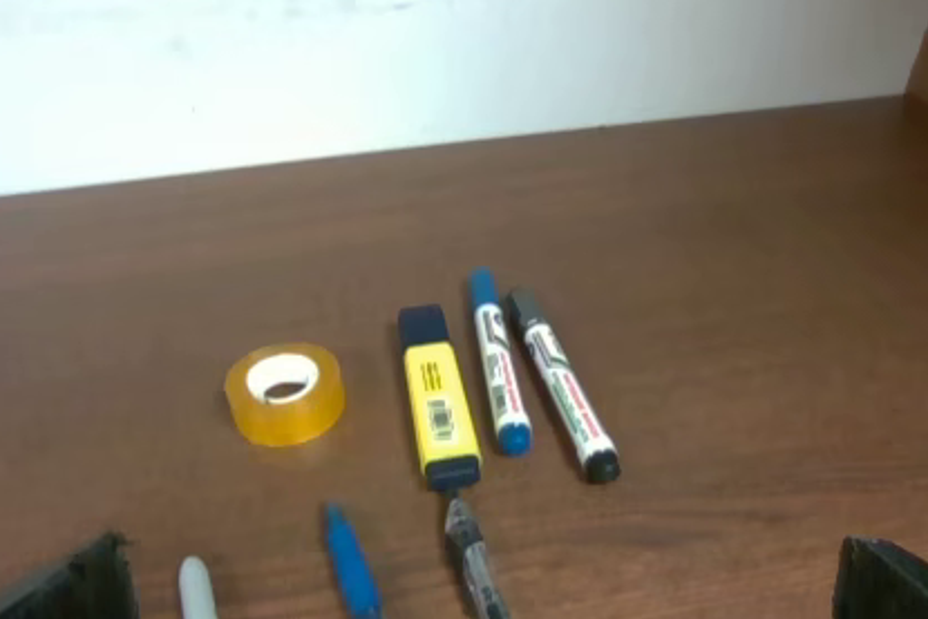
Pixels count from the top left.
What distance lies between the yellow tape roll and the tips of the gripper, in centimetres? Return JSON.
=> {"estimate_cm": 27.7}
